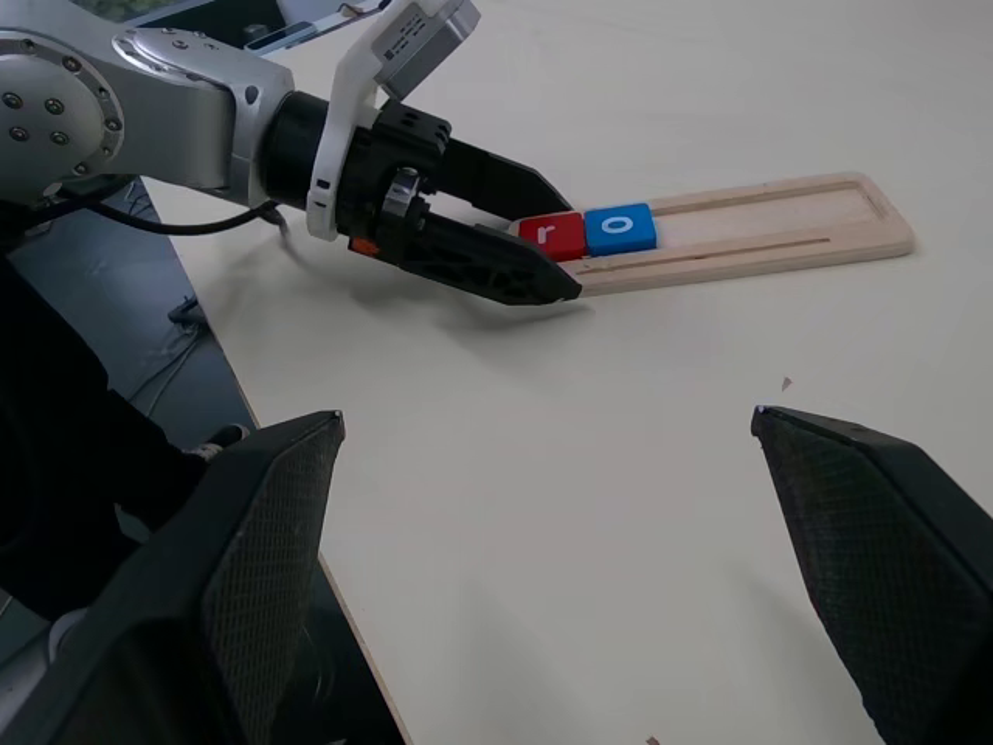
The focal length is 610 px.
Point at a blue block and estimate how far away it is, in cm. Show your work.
Position in the image: (615, 228)
Opposite edges: (587, 235), (653, 225)
Span in pixels = sqrt((653 - 587)^2 + (235 - 225)^2) = 67 px
Physical span: about 3.1 cm
Distance from the camera = focal length * physical span / span in pixels = 610 * 3.1 / 67 = 28.2 cm
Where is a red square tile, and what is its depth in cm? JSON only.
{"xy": [560, 233], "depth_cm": 30.3}
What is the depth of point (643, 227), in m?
0.293
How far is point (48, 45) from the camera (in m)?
0.220
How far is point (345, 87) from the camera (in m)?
0.238
